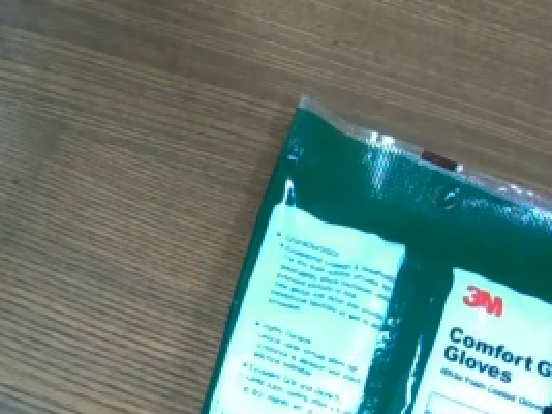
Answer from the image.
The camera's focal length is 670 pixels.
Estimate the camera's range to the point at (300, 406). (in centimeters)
23.5

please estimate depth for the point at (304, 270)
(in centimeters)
24.8

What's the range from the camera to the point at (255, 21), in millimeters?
279

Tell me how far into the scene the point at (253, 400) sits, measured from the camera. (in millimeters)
230

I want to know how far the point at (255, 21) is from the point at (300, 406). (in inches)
6.0

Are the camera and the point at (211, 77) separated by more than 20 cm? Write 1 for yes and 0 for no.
1

